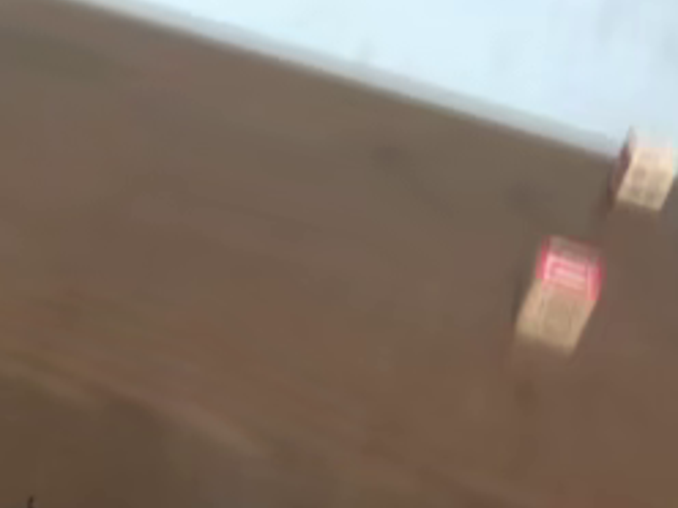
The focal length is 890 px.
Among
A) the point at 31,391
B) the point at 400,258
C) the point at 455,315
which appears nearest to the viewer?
the point at 31,391

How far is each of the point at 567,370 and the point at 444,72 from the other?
265mm

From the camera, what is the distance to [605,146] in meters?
0.602

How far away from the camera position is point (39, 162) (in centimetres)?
43.5

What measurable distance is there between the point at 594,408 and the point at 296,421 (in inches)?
5.25

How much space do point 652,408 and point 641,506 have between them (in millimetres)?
62

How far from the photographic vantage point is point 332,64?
603 mm

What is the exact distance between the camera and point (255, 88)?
0.557 m

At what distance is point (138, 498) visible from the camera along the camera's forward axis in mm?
289

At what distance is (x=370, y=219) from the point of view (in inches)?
18.19

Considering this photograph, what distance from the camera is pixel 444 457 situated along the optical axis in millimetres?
335

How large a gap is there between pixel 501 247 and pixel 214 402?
0.200m

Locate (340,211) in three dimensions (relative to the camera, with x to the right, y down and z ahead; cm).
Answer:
(0.1, -2.2, 46.1)

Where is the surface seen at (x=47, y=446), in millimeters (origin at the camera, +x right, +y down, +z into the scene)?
(-96, 64, 298)

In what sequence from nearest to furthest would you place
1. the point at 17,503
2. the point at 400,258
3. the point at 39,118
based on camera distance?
the point at 17,503
the point at 400,258
the point at 39,118

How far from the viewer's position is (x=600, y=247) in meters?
0.494

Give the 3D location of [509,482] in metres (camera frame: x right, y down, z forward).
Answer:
(0.064, 0.086, 0.332)

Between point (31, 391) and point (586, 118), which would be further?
point (586, 118)

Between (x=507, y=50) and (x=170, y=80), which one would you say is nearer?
(x=170, y=80)

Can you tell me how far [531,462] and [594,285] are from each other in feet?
0.322

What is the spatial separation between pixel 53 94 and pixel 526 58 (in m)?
0.295

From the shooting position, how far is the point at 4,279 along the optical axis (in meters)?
0.360

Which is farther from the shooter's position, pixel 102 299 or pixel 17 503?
pixel 102 299
